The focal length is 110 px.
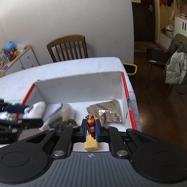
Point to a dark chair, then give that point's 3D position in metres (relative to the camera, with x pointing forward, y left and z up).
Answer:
[158, 57], at (1.089, -0.790, 0.445)

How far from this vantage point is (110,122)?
0.948ft

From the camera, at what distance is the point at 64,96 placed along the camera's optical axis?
1.142 feet

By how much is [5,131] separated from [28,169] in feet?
0.30

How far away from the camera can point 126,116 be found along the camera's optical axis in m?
0.24

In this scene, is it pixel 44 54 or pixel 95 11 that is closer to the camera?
pixel 95 11

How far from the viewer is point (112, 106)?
289 mm

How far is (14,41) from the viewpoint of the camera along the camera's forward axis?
105.1 centimetres

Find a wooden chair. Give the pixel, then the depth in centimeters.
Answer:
(68, 48), 113.2 centimeters

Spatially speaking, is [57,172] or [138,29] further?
[138,29]

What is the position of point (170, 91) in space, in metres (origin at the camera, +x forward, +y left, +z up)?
(1.172, -1.021, 0.030)

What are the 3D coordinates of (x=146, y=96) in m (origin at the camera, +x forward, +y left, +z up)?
(1.283, -0.693, -0.033)

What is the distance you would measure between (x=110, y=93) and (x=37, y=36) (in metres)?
1.26

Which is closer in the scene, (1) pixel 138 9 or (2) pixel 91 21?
(2) pixel 91 21

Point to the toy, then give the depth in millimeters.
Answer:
[37,109], 174 millimeters

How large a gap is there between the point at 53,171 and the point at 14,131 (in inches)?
3.98

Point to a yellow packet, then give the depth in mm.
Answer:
(91,144), 226 mm

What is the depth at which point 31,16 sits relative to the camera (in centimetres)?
86.5

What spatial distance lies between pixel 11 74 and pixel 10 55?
20.26 inches

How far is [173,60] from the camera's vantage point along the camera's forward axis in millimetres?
838

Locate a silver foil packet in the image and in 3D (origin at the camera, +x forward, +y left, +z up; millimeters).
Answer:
[104, 110], at (269, -29, -44)

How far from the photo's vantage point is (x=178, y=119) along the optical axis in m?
0.94
